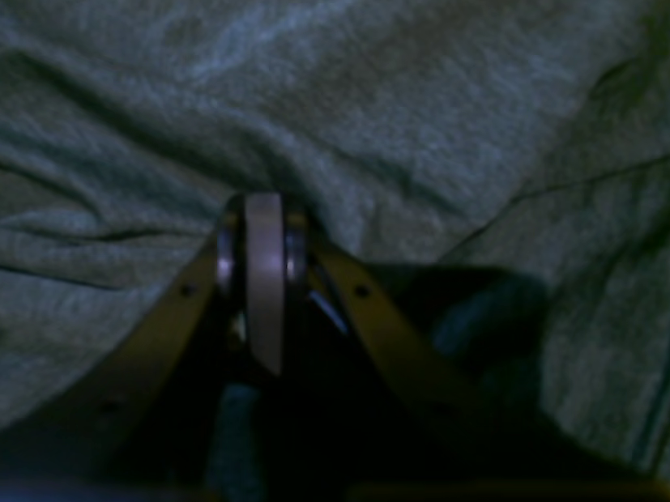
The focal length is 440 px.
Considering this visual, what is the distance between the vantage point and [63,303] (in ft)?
0.350

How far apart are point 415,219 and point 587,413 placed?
0.060 m

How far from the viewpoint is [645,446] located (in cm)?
11.1

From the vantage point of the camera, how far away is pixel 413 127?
109 mm

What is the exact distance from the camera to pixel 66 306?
0.350ft

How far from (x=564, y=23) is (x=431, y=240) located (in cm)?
5.8

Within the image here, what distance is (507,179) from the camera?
4.18 inches

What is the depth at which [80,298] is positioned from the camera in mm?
107

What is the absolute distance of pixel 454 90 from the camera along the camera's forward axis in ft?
0.360

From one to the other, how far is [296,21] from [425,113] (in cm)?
3.8

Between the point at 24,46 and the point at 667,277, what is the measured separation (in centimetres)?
16.6

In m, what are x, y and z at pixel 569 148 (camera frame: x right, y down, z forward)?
(0.053, -0.024, 0.110)

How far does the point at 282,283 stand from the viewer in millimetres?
89

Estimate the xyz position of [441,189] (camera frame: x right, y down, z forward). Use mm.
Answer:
(24, -14, 108)

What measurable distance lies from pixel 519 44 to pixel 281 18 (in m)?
0.056

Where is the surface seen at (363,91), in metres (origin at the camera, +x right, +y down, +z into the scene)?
(0.006, -0.039, 0.109)

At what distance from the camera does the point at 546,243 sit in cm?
11.1

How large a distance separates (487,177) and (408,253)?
0.024 metres
